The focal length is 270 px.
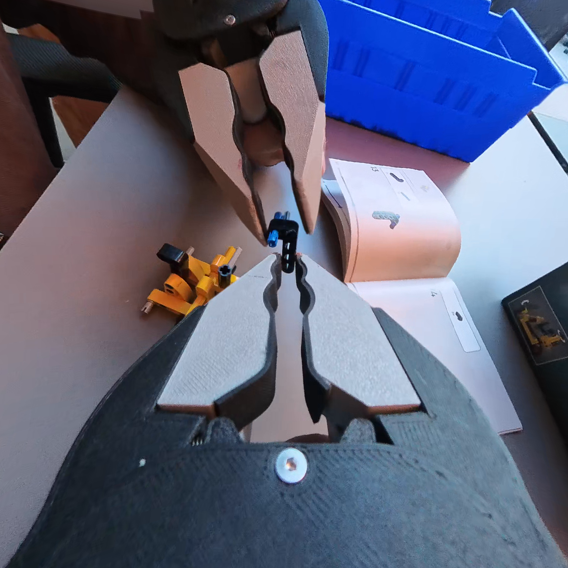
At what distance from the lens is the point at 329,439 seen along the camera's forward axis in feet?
0.51

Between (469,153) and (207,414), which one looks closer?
(207,414)

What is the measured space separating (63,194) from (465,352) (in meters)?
0.33

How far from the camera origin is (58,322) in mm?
162

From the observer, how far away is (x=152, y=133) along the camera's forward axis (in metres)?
0.25

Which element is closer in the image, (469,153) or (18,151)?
(18,151)

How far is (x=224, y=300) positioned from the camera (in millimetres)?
99

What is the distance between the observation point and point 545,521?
6.23 inches

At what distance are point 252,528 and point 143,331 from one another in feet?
0.49

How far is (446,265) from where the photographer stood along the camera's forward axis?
227mm

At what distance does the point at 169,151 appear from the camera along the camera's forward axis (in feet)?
0.81

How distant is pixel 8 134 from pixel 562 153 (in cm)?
69.0

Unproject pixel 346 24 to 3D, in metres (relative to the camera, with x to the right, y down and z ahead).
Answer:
(0.058, -0.240, 0.244)

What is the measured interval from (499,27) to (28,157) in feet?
1.94

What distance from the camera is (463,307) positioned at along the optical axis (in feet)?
0.72

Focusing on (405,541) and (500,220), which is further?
(500,220)

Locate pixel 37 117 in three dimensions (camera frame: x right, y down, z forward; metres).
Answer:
(-0.350, -0.237, 0.388)

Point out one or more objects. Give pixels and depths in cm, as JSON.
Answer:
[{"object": "black angled beam", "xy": [287, 242], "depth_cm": 13.5}, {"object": "open instruction booklet", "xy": [402, 231], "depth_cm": 20.7}]
